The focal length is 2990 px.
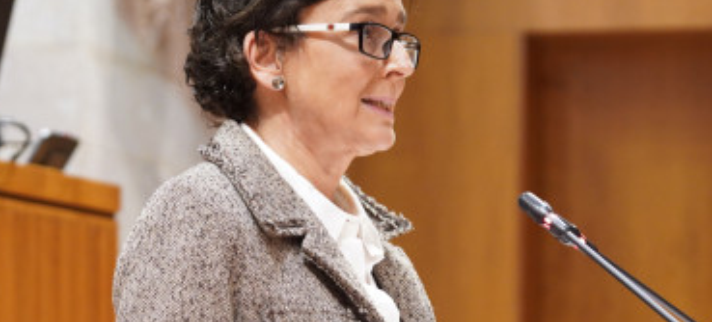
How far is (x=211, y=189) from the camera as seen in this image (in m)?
3.12

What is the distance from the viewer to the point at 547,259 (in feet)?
33.6

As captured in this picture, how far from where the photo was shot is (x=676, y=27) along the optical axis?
9677mm

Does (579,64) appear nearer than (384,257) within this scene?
No

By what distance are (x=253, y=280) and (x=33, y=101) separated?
505cm

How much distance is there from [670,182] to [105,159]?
264cm

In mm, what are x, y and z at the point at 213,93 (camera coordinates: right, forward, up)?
(-165, 3452, 78)

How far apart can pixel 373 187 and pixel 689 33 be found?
1.24 meters

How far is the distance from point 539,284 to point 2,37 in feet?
11.7

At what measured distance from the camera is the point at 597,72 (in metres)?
10.2

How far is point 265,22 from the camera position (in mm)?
3345

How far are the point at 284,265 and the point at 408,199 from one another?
6982mm

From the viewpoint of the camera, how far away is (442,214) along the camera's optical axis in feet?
32.8

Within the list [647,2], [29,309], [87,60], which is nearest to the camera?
[29,309]

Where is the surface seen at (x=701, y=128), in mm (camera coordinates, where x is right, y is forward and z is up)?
(1156, 10029, 110)

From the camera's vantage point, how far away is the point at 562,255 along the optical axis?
1022 cm

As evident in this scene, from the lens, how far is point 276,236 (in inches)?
124

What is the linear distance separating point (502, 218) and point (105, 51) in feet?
7.15

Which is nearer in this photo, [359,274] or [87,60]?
[359,274]

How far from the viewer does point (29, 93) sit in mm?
8051

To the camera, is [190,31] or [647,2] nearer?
[190,31]

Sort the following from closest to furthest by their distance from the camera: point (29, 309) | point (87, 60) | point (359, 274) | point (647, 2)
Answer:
point (359, 274) → point (29, 309) → point (87, 60) → point (647, 2)

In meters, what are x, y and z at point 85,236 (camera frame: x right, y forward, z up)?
(-0.57, 6.27, -0.16)
